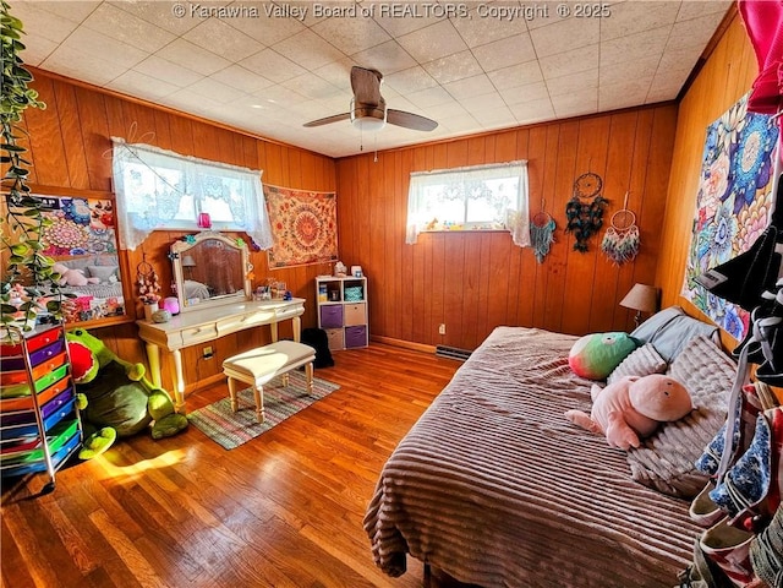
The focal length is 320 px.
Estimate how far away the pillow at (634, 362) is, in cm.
160.7
